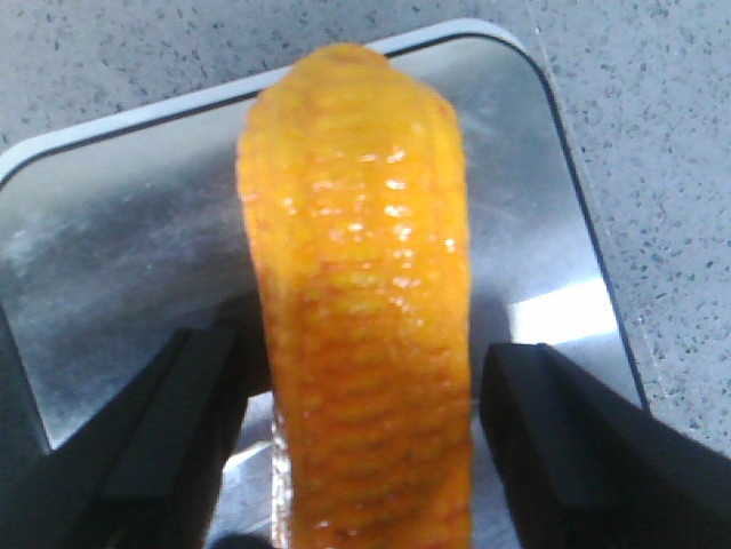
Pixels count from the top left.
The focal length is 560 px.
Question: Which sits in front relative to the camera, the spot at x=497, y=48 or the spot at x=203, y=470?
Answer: the spot at x=203, y=470

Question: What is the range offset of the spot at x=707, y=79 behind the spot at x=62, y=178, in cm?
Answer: ~4.5 cm

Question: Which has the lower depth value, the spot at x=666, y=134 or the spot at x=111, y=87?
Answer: the spot at x=111, y=87

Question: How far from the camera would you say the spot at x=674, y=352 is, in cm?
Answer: ~16.8 cm

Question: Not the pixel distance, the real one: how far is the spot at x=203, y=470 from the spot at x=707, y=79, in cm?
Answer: ~18.0 cm

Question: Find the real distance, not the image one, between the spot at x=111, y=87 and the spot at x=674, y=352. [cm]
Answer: ~17.6 cm

